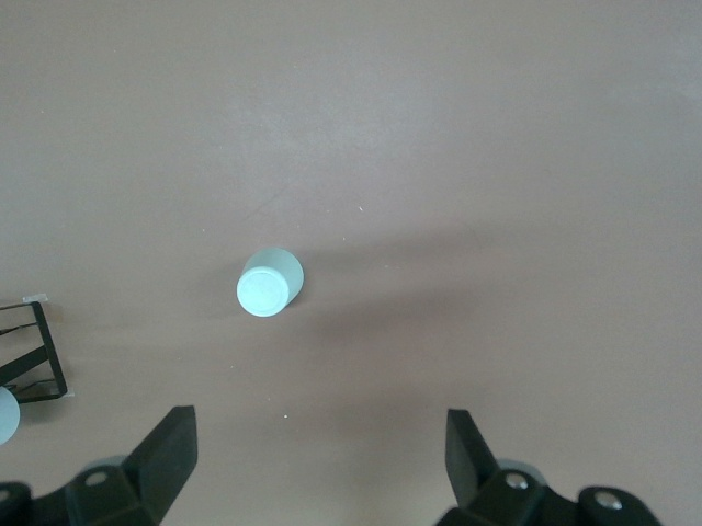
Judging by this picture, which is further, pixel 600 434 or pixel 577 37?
pixel 600 434

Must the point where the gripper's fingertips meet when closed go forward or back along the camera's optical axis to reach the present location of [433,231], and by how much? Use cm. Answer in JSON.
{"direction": "forward", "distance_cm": 37.0}

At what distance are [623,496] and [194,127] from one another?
0.528m

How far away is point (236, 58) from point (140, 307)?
0.331 metres

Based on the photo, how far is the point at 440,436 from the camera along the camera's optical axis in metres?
0.586

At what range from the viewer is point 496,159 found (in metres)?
0.518

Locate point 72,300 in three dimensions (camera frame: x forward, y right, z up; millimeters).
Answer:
(542, -362, -47)

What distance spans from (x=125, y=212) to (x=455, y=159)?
0.412 m

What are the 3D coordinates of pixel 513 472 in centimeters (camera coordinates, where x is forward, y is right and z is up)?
(10.7, 4.1, -5.3)

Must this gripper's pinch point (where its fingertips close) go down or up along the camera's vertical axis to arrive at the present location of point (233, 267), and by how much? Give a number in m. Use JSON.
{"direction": "up", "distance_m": 0.056}

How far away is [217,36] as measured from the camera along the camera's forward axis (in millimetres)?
486

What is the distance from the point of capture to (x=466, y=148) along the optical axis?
1.691 feet

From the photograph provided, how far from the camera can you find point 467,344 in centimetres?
56.2

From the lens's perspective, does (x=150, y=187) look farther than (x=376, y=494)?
No

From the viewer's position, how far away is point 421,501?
0.605m

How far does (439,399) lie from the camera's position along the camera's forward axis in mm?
576

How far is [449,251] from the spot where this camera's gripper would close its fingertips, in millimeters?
405

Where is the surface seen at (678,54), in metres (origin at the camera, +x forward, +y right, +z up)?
(0.498, 0.384, 0.249)

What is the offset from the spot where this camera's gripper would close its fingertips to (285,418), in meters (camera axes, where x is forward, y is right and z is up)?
(0.414, -0.082, -0.150)

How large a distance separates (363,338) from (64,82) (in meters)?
0.474

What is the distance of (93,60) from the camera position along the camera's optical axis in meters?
0.489

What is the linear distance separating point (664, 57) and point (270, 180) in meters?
0.491

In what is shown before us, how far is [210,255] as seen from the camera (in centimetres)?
53.5

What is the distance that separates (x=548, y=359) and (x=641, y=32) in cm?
41.5
